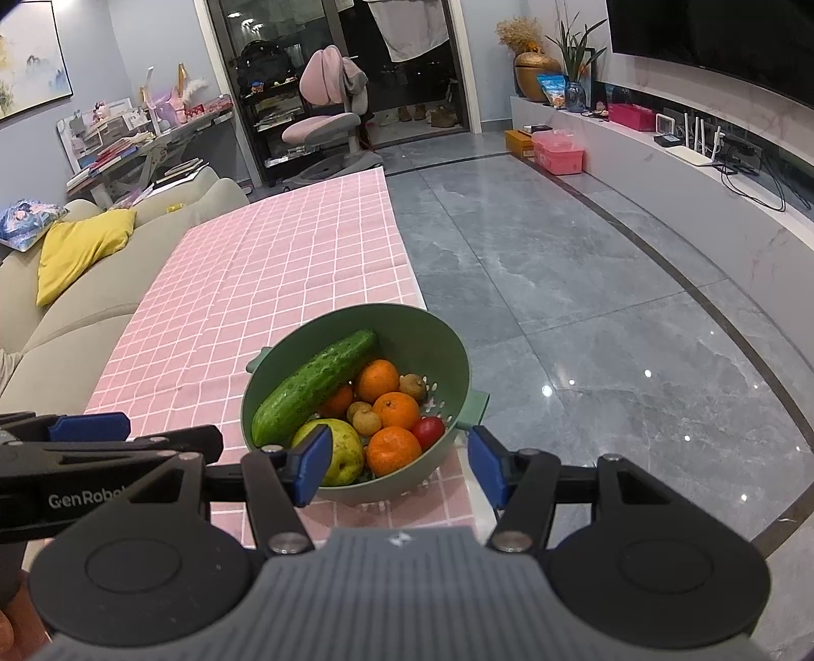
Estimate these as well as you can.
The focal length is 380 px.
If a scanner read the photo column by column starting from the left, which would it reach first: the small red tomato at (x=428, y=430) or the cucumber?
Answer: The cucumber.
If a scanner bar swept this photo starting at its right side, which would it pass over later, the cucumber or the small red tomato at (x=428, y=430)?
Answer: The cucumber.
